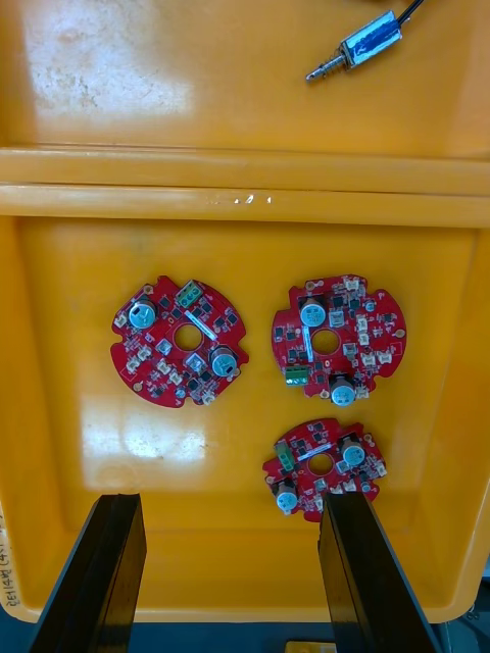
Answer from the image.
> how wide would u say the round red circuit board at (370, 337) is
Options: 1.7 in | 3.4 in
3.4 in
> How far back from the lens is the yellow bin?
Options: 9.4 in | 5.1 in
9.4 in
